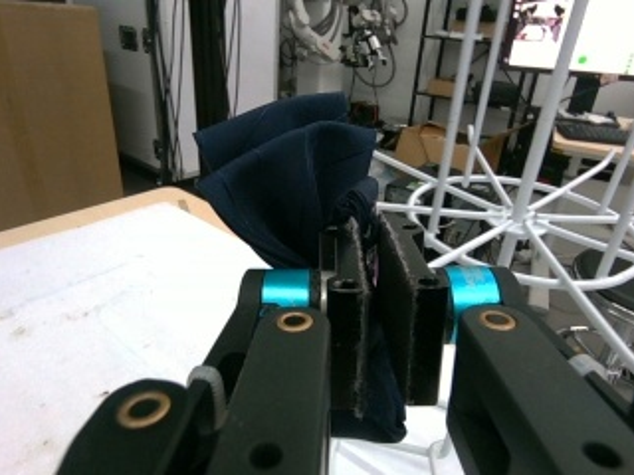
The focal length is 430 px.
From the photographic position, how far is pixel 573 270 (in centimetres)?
102.2

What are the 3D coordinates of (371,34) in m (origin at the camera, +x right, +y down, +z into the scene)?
(0.374, -1.392, 2.934)

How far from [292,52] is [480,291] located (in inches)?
124.36

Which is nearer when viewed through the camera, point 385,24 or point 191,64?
point 191,64

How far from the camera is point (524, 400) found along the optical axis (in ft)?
0.174

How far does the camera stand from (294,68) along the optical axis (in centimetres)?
312.0

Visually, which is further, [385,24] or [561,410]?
[385,24]

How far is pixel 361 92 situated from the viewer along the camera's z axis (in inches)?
138.56

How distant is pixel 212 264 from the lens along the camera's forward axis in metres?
0.526

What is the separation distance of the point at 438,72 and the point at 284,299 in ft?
11.180

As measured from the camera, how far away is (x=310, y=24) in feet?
8.937

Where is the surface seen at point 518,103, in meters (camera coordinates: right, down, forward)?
(1.193, -0.793, 2.526)

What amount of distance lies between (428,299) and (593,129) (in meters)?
1.465

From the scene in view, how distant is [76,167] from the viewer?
1.844m

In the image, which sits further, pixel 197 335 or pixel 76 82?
pixel 76 82

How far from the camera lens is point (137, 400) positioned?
2.19 inches

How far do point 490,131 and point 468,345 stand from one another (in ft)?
10.047

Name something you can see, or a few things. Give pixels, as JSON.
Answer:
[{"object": "dark blue cloth", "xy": [286, 179]}, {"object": "white wire rack", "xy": [537, 212]}]
